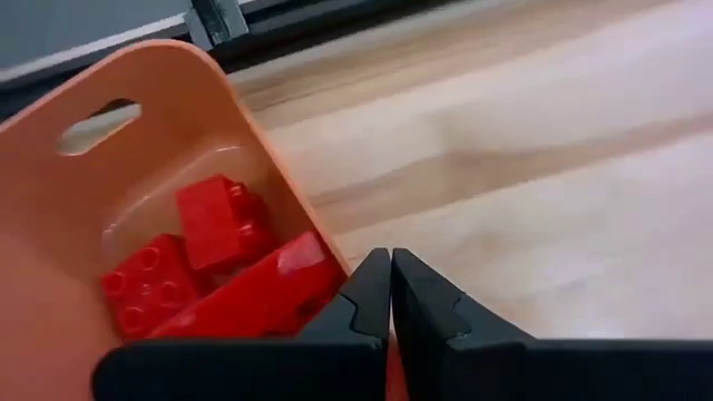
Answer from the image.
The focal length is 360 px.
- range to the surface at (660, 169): 6 inches.
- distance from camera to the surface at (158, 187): 7 inches.
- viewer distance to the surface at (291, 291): 5 inches.
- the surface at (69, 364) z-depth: 6 inches.
